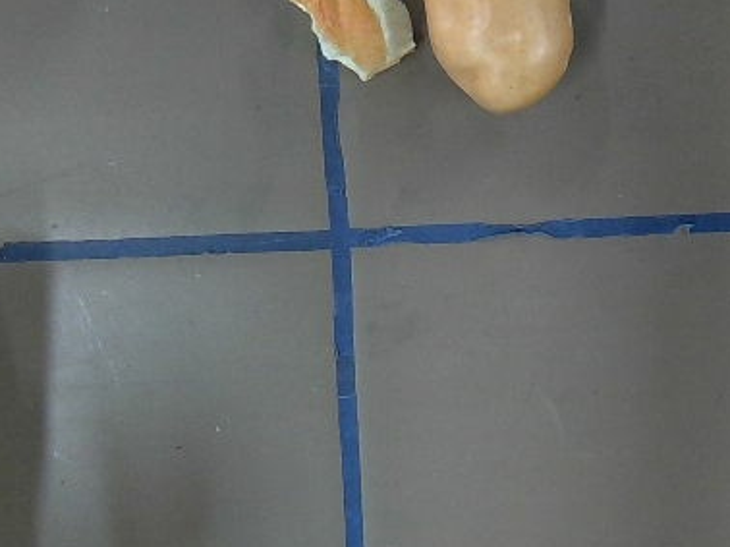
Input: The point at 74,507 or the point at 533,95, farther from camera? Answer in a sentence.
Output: In terms of distance to the camera, between the point at 74,507 and the point at 533,95 the larger belongs to the point at 74,507.
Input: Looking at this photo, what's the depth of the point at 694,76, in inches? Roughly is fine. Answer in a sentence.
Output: The range from the camera to the point at 694,76 is 18 inches.
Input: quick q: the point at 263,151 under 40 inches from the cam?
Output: Yes
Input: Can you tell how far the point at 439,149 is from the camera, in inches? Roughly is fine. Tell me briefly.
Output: The camera depth at the point at 439,149 is 18 inches.
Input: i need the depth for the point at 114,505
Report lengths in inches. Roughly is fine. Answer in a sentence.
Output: From the look of it, the point at 114,505 is 19 inches from the camera.
